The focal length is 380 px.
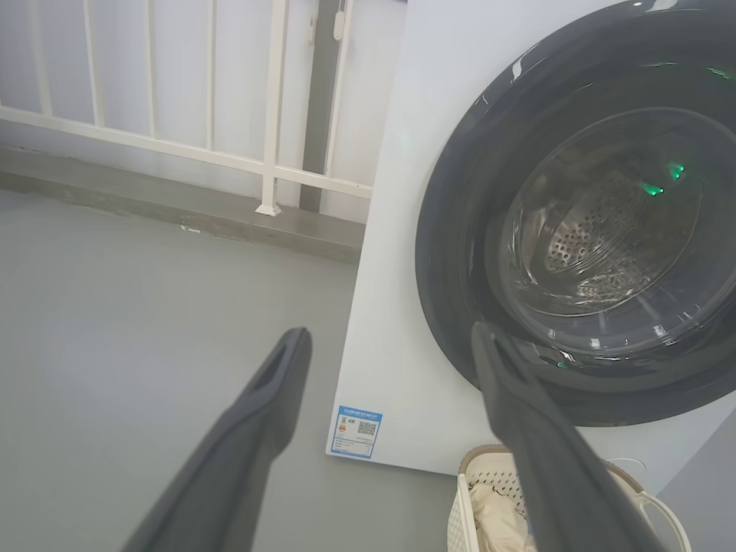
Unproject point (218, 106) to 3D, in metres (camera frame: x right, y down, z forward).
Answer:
(-0.474, -0.537, 1.268)

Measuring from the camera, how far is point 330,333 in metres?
0.948

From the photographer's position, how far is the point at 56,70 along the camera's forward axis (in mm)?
1232

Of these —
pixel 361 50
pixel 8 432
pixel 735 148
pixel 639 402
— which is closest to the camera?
pixel 735 148

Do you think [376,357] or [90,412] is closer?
[376,357]

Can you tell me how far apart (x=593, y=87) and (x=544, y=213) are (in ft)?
0.470

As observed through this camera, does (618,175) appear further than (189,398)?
No

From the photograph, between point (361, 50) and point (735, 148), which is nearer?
point (735, 148)

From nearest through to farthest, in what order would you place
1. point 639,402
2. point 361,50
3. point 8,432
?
point 639,402, point 8,432, point 361,50

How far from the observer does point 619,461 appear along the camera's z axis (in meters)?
0.557

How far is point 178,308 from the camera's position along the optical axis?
0.934m

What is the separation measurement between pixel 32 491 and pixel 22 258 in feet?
2.377

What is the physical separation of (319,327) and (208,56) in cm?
89.1

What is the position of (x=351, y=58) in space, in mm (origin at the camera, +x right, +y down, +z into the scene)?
(-48, -673, 1206)

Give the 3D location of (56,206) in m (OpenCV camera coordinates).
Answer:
(-1.013, -0.225, 1.306)

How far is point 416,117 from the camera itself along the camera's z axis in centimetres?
38.1

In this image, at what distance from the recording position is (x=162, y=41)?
118.5 cm

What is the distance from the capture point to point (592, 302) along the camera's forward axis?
489 mm

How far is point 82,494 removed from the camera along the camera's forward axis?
0.516 meters

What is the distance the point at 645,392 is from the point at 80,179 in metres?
1.646

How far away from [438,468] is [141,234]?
3.760ft

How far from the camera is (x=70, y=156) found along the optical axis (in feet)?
4.766

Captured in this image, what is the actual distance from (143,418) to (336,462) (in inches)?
12.97
